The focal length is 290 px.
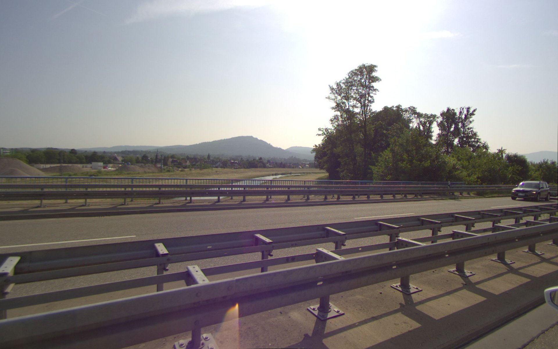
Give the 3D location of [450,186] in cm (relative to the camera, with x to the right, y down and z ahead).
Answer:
(1437, 82, 2420)

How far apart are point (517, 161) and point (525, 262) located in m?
43.9

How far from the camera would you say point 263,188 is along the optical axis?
581 inches

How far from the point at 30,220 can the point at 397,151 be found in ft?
92.1

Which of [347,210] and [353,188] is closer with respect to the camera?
[347,210]

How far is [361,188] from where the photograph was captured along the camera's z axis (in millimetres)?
18564

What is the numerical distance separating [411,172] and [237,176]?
18909 millimetres

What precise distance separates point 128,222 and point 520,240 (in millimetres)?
9751

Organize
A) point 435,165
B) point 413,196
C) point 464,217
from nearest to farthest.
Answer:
point 464,217, point 413,196, point 435,165

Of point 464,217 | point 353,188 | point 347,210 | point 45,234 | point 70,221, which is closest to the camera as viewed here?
point 464,217

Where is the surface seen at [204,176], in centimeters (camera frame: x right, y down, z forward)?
(-381, -1, 1422)

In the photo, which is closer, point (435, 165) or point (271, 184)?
point (271, 184)

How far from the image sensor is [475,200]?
20554 millimetres

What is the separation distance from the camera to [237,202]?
13.6m

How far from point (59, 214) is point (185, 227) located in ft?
16.8

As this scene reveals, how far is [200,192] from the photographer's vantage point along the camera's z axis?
13079 millimetres

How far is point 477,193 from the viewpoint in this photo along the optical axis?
1004 inches

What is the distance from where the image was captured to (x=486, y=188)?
1081 inches

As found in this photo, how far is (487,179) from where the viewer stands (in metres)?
33.4

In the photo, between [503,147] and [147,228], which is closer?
[147,228]

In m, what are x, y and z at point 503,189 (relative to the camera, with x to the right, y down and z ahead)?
(23.24, 1.31, 29.87)

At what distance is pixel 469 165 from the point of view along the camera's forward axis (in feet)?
124

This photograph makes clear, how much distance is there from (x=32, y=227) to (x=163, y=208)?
14.0 ft
